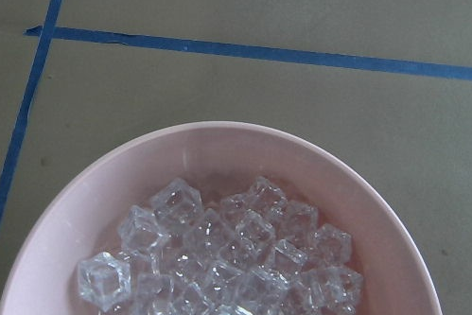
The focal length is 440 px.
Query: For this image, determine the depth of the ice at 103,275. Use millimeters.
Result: 254
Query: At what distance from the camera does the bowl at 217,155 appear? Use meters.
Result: 0.245
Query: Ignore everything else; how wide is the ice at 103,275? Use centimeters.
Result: 2.9
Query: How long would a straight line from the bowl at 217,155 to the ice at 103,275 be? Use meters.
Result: 0.098
